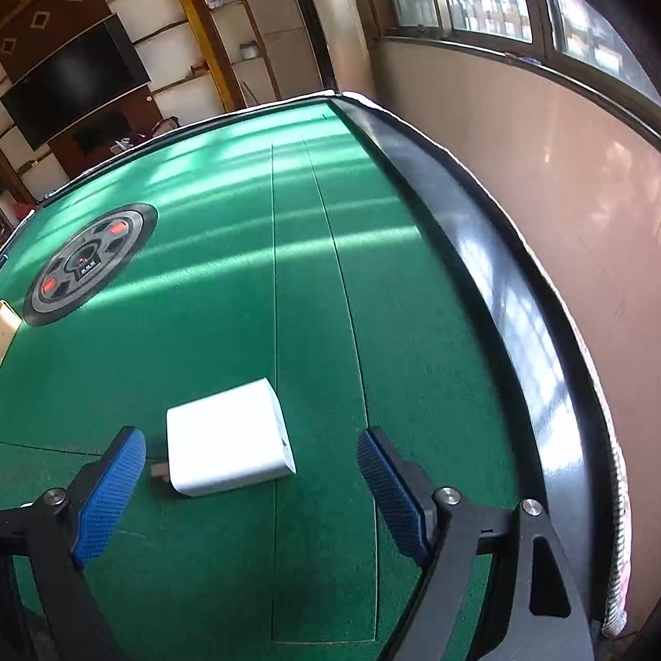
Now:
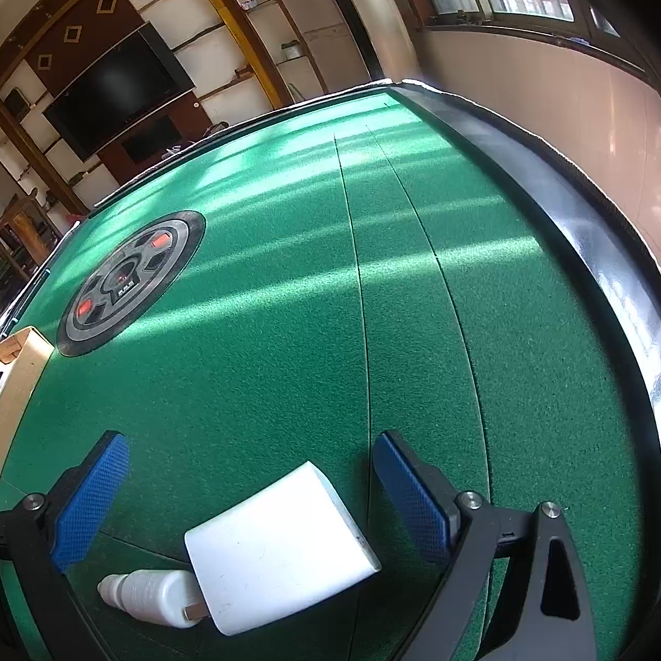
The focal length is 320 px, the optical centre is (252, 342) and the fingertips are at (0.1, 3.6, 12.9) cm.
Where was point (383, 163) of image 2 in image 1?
[307, 169]
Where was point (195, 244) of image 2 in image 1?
[148, 231]
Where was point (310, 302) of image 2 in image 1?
[237, 275]
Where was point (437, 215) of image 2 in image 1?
[342, 211]
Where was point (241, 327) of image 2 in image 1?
[185, 294]
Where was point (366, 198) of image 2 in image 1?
[289, 197]
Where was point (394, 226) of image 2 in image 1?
[308, 220]
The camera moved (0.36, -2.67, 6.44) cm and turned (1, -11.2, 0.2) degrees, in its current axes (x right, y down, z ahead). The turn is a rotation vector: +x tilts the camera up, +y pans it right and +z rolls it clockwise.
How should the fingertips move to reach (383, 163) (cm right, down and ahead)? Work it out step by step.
Match in image 1: (307, 169)
Lens distortion: too large to triangulate
Depth by eye ~ 24.8 cm
Right of the camera ~ 12.3 cm
Down from the camera ~ -16.8 cm
Offset = (right, down, depth) - fingertips = (12.3, -16.8, 24.8) - (0.1, 3.6, 12.9) = (12.2, -20.4, 11.9) cm
Is that point where the fingertips would close? no
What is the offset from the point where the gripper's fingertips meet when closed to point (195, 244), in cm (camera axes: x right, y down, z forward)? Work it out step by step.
Match in image 1: (148, 231)
Lens distortion: too large to triangulate
Depth by eye ~ 30.1 cm
Right of the camera ~ -5.6 cm
Down from the camera ~ -9.7 cm
Offset = (right, down, depth) - fingertips = (-5.6, -9.7, 30.1) - (0.1, 3.6, 12.9) = (-5.7, -13.3, 17.2) cm
Is that point where the fingertips would close? no
